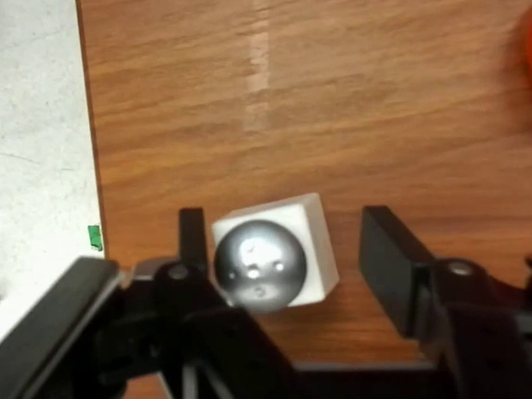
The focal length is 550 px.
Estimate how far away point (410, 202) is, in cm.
21.1
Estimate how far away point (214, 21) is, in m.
0.234
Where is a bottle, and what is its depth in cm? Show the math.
Pixel: (271, 259)
Endpoints: (261, 205), (284, 307)
Size in the image = √((284 - 261)² + (307 - 205)²) = 105 px
Real size ≈ 3.0 cm
Distance from the camera = focal length · real size / size in the image = 550 · 3.0 / 105 = 15.7 cm
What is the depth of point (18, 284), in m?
1.072
